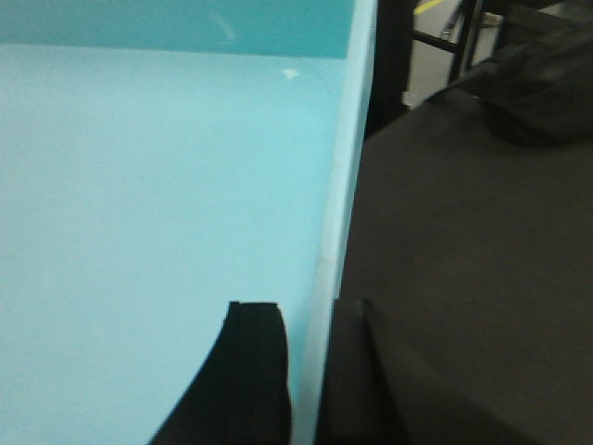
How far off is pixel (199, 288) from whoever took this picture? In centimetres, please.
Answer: 20.0 centimetres
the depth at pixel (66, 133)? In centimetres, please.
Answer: 22.3 centimetres
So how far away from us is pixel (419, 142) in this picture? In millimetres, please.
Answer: 747 millimetres
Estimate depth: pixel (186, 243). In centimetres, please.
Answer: 20.6 centimetres
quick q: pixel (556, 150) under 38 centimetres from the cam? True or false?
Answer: false
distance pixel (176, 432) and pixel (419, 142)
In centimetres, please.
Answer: 72.6 centimetres
